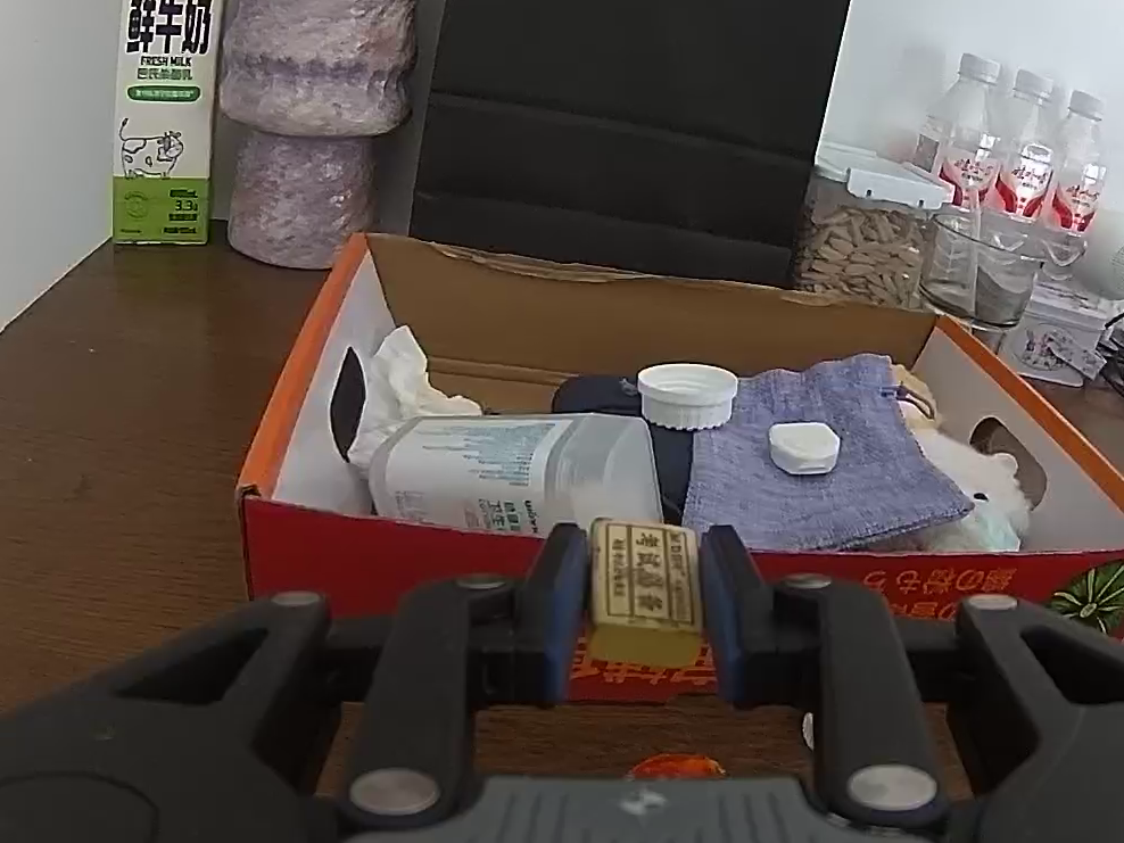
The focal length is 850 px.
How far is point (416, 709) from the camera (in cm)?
7.0
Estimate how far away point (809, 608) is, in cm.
9.9
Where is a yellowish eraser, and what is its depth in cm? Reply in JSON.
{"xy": [643, 565], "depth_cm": 13.3}
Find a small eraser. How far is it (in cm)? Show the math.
Position in the image: (801, 447)
Edge pixels: (769, 448), (839, 448)
Size in pixels = 839 - 769 = 70 px
Actual size ≈ 2.9 cm
Distance from the camera = focal length · actual size / size in pixels = 850 · 2.9 / 70 = 35.2 cm
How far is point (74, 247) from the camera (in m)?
0.604
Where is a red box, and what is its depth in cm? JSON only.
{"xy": [504, 329], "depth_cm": 43.4}
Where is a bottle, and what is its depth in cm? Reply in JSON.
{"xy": [1023, 180], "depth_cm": 65.6}
